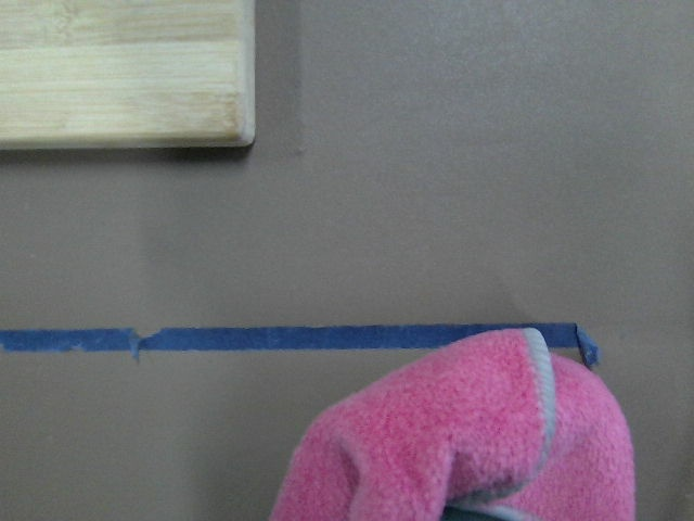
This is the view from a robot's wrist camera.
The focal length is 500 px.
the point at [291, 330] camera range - 20.7 centimetres.
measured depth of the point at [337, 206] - 20.1 centimetres.
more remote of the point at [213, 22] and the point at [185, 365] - The point at [185, 365].
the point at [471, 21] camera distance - 19.0 centimetres.
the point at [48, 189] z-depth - 21.4 centimetres.
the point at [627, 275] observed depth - 19.1 centimetres.
